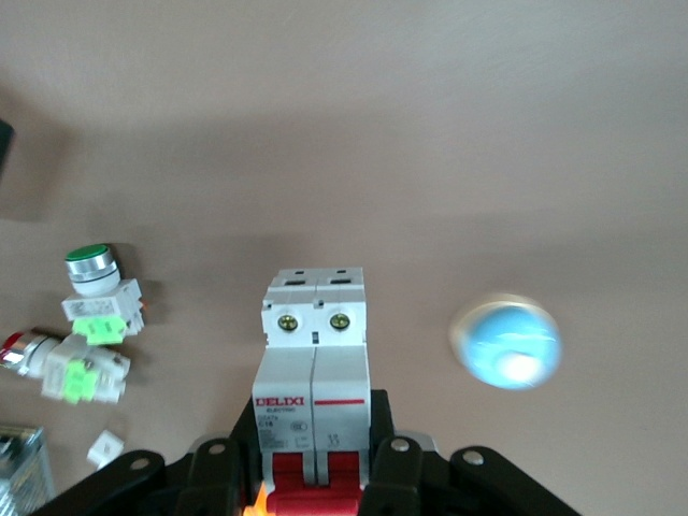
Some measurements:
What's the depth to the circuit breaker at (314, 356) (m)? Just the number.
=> 0.139
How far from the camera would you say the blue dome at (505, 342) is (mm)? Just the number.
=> 268
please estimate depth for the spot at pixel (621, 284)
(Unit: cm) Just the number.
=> 28.6
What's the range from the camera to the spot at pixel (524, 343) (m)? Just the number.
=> 0.266
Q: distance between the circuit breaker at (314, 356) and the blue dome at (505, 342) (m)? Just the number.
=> 0.173
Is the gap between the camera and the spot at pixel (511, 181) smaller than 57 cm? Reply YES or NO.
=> YES
